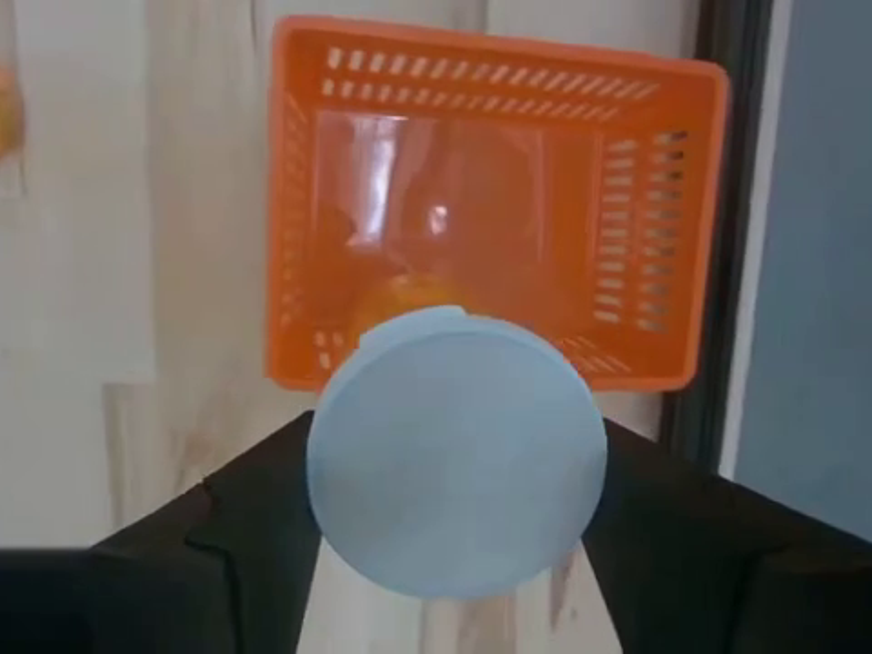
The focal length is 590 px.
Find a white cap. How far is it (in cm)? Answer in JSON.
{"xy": [456, 451], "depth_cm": 9.9}
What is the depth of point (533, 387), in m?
0.098
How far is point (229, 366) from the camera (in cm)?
23.8
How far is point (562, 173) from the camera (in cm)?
24.8
